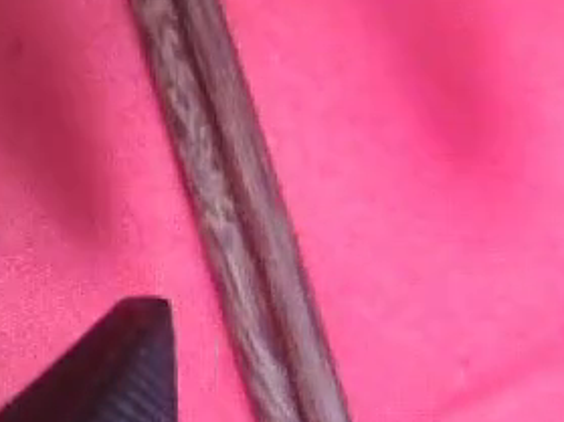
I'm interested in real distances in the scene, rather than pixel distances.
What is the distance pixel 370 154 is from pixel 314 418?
37 millimetres

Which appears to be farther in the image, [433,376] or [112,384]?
[433,376]

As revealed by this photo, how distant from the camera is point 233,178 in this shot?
0.134 meters

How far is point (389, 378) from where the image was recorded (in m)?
0.141

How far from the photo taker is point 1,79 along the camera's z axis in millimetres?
131

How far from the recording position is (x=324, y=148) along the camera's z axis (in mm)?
133

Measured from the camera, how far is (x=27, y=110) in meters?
0.132

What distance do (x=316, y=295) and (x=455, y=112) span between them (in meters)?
0.031

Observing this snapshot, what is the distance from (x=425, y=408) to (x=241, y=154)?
0.145ft

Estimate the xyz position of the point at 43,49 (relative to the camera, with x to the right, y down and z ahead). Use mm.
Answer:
(-30, -21, 130)

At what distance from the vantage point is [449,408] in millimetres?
142

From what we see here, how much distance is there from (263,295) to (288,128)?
23mm

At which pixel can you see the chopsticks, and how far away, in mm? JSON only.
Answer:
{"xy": [197, 114], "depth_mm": 131}

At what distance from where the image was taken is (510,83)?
0.430ft

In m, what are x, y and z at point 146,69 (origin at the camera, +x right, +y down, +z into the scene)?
(-0.018, -0.018, 0.130)

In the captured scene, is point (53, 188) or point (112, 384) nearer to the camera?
point (112, 384)

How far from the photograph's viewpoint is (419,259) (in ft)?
0.449
